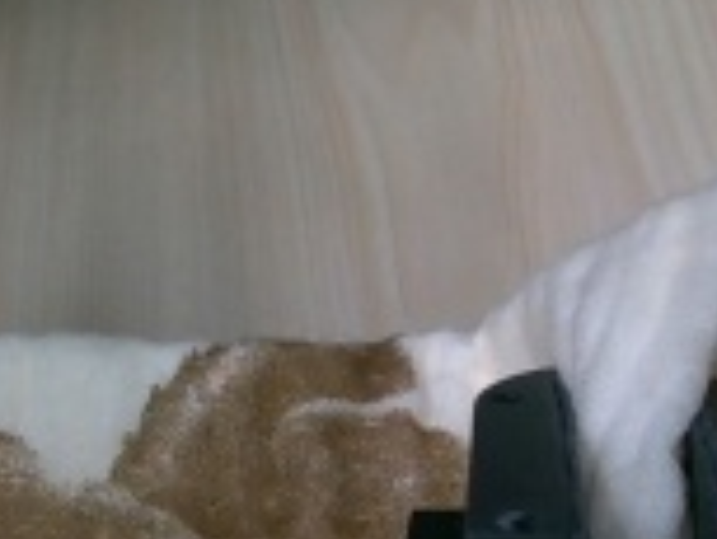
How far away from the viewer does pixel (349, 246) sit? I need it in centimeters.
23.9 centimeters.
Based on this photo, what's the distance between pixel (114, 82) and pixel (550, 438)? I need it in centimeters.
22.7 centimeters.
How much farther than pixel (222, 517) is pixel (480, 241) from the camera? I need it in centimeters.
14.0 centimeters.
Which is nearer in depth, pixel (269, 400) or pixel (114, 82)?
Pixel (269, 400).
